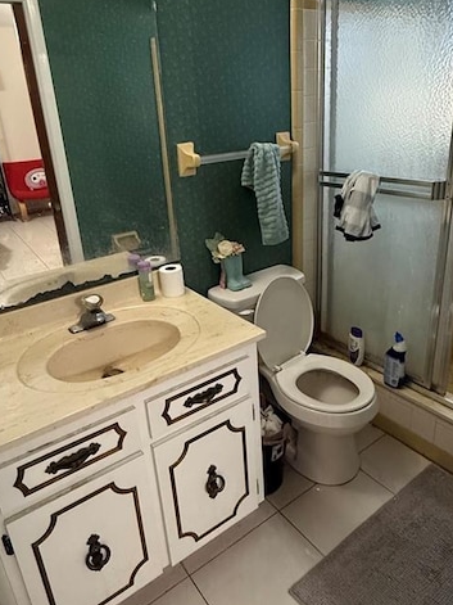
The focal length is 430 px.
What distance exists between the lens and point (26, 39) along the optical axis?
116 centimetres

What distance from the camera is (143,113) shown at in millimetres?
1403

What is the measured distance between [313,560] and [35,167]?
1544mm

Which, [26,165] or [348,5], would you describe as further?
[348,5]

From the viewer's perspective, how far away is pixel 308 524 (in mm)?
1628

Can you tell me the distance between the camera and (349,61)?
1.75 metres

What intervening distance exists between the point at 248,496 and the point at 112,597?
481mm

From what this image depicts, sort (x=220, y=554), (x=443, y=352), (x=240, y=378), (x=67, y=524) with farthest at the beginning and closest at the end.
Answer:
(x=443, y=352), (x=220, y=554), (x=240, y=378), (x=67, y=524)

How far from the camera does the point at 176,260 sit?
63.2 inches

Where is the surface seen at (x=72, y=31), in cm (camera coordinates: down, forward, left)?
(-80, 122, 45)

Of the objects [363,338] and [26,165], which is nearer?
[26,165]

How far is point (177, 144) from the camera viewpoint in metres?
1.51

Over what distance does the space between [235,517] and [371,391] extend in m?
0.66

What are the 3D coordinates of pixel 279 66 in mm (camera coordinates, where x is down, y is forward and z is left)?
(-950, 1666, -211)

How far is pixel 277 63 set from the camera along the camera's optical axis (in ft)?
5.44

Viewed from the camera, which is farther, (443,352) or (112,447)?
(443,352)

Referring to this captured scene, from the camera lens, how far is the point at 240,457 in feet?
4.60

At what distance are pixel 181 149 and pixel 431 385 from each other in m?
1.43

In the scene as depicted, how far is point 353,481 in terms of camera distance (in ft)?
5.86

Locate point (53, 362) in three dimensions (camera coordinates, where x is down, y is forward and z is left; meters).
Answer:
(0.16, 1.24, 0.49)

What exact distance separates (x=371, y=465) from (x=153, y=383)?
119 centimetres

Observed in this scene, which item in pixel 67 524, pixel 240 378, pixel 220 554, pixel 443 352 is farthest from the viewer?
pixel 443 352

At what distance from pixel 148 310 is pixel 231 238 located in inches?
20.0
